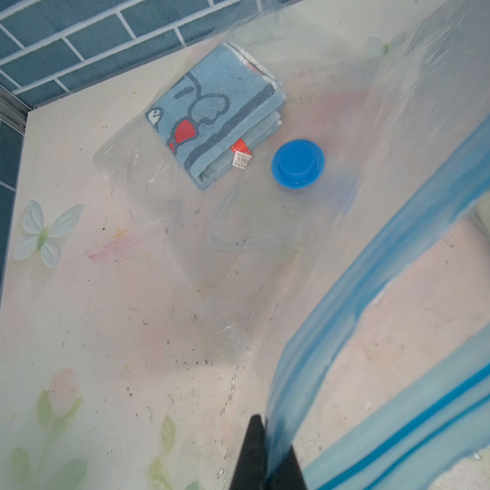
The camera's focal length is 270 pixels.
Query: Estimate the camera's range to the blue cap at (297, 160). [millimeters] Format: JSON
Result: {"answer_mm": 284}
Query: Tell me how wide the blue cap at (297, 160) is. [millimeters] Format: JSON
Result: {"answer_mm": 55}
